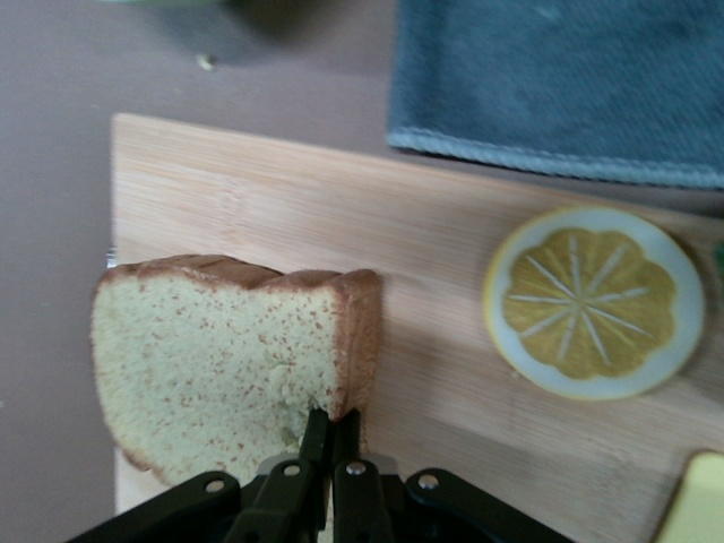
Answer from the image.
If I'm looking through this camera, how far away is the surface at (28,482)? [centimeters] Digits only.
31
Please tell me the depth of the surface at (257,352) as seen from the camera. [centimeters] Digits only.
15
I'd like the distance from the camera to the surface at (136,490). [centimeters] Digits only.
25
